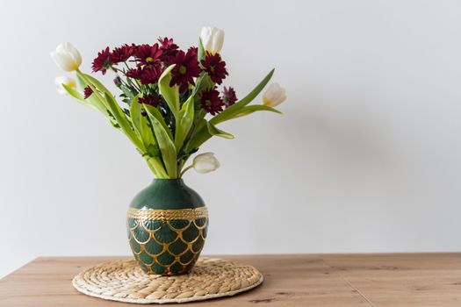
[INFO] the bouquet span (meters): 0.5
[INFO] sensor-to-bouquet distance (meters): 1.5
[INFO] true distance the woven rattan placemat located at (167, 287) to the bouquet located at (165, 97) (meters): 0.4
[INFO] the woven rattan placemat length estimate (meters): 0.4
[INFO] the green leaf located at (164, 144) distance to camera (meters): 1.5
